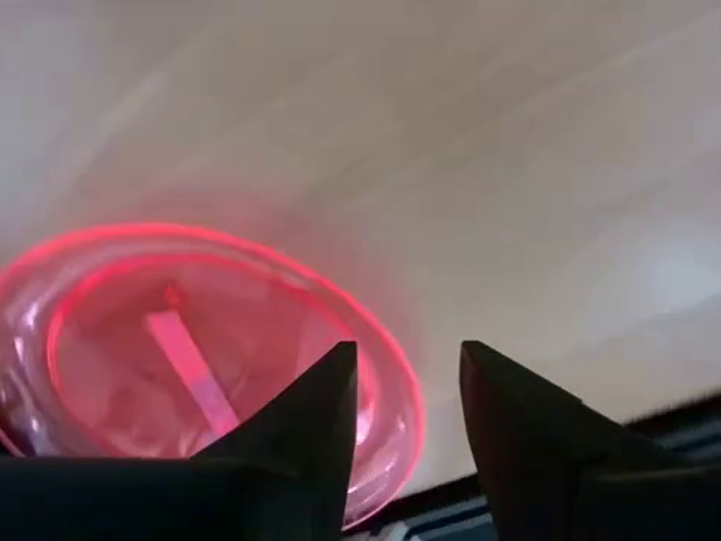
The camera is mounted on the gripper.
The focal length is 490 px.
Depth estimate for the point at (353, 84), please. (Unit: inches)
5 in
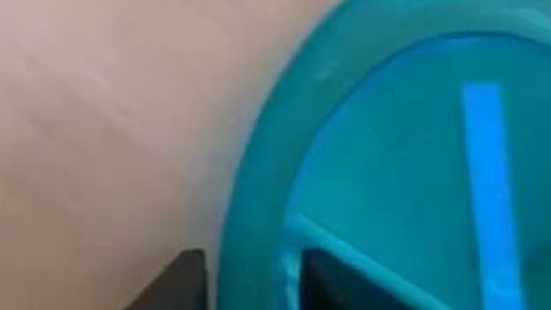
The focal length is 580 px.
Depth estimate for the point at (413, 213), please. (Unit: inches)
5 in
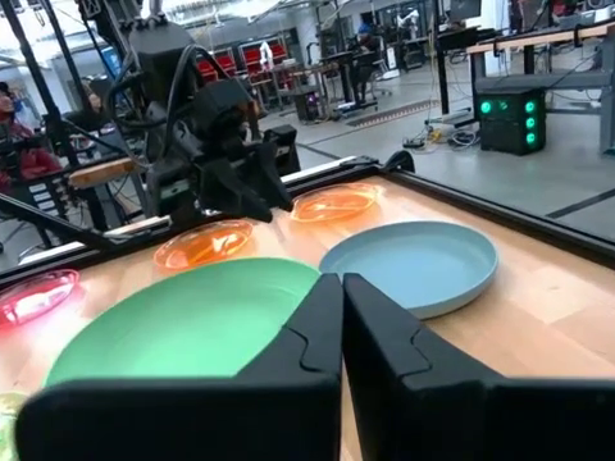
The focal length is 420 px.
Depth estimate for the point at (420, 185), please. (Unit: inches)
26 in
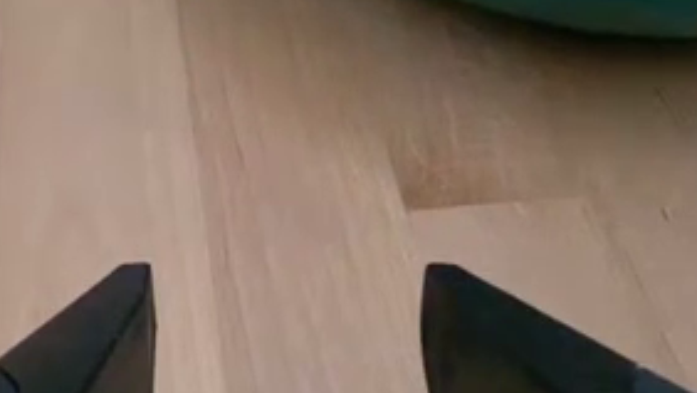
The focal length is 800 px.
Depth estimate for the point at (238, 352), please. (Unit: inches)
7 in
